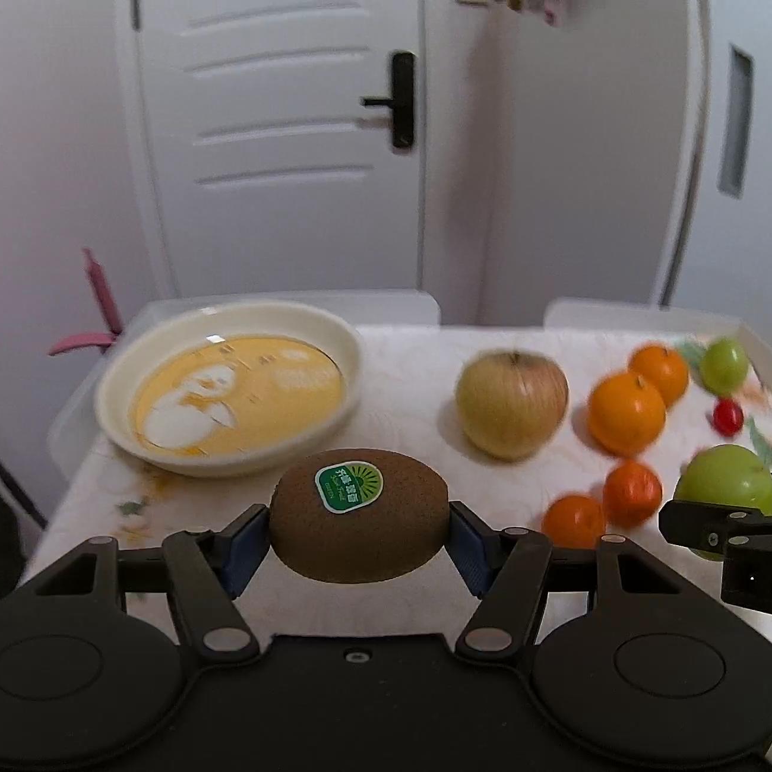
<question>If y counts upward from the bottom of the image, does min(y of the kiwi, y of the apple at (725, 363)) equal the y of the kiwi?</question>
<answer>Yes.</answer>
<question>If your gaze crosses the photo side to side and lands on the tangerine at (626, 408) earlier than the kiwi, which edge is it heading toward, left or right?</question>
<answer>Left.</answer>
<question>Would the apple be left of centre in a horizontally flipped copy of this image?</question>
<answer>Yes.</answer>
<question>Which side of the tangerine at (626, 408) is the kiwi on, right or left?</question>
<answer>Left.</answer>
